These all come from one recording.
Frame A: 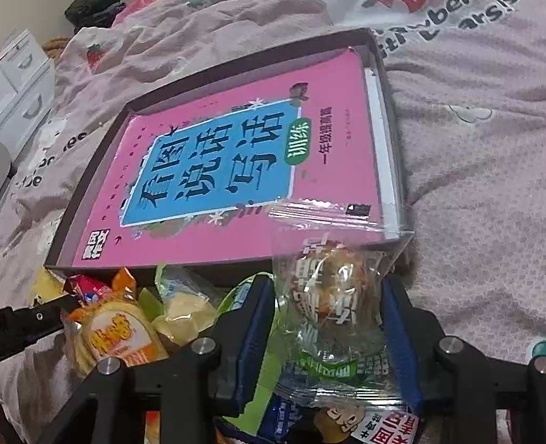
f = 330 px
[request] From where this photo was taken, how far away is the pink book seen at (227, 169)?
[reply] 25.3 cm
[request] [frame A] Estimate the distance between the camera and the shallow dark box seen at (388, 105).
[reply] 19.7 cm
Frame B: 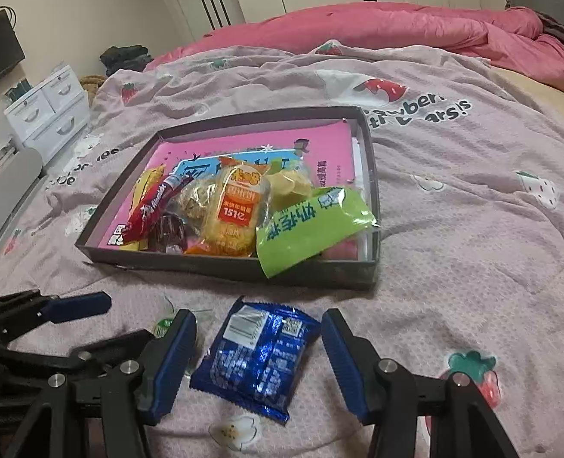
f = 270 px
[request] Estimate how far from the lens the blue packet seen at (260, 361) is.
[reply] 14.1 cm
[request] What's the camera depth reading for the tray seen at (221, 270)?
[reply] 19.5 cm
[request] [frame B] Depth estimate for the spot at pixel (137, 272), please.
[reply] 22.6 cm
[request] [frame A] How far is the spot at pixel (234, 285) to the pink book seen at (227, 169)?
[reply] 11.1 cm
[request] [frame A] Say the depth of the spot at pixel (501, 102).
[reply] 17.4 cm
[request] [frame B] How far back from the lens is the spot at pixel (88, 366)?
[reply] 8.8 cm
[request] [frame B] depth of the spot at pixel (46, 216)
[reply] 33.5 cm
